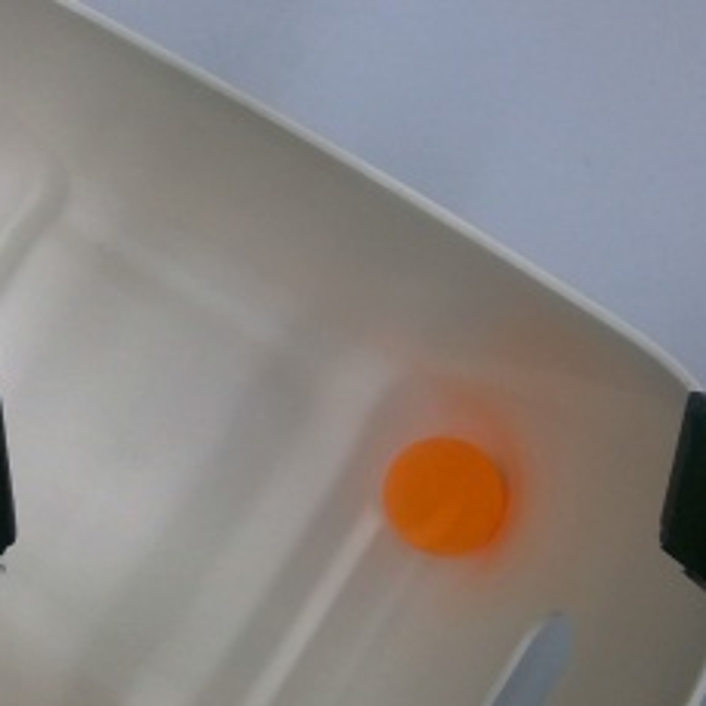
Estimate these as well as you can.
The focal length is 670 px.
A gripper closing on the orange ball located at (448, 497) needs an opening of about 4.7 centimetres.
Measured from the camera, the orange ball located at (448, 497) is 24.7 centimetres away.
